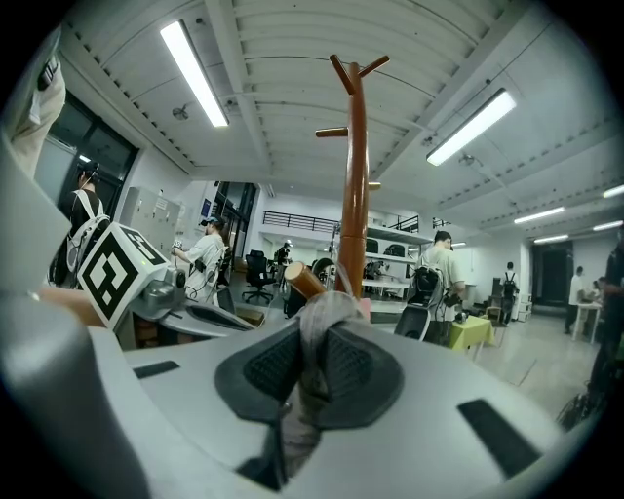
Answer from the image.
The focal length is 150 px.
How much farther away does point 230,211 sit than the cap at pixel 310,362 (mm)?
3852 millimeters.

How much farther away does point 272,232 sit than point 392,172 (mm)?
1915 millimeters.

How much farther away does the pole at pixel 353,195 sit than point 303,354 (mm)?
83 millimeters.

